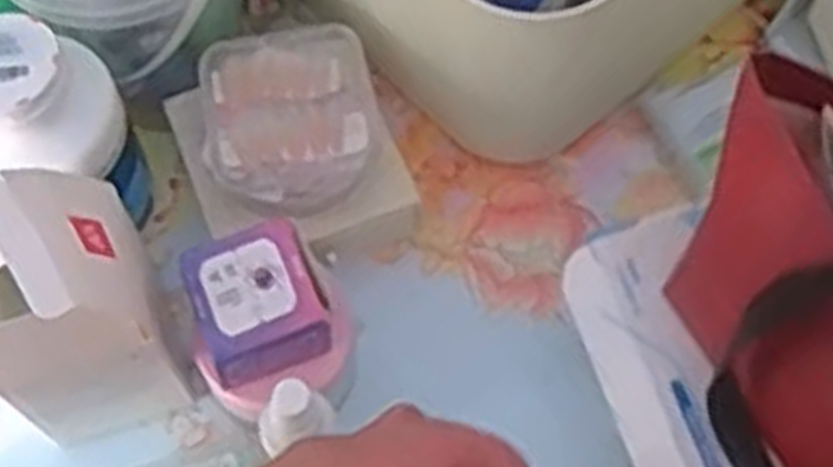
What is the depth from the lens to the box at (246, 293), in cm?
49.3
